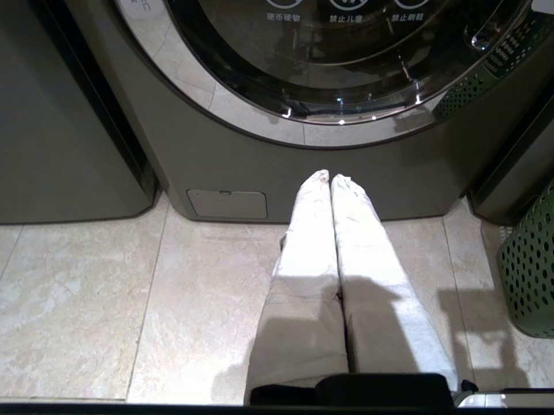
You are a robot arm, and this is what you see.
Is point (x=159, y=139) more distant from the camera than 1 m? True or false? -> False.
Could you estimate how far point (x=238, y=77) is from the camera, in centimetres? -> Close to 52.4 cm.
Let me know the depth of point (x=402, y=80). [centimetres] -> Close to 53.3 cm.
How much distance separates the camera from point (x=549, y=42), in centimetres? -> About 47.5 cm from the camera.
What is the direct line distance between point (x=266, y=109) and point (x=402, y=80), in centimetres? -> About 19.9 cm, straight-line.
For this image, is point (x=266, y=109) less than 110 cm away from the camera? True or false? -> True.
